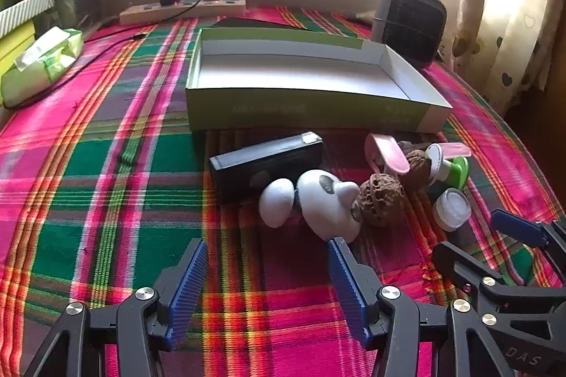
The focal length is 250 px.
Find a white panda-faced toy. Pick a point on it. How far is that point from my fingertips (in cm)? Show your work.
Where the fingertips would meet: at (266, 244), depth ≈ 13.1 cm
White panda-faced toy: at (325, 198), depth ≈ 12.4 cm
Forward = object depth - fingertip depth = 12.4 - 13.1 = -0.7 cm
Right of the fingertips ≈ 2.9 cm
Down from the fingertips ≈ -2.5 cm
Distance = √(forward² + right² + down²) = √((-0.7)² + 2.9² + (-2.5)²) = 3.9 cm
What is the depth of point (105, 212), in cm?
13.2
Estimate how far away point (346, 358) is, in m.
0.094
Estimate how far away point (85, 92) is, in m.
0.213
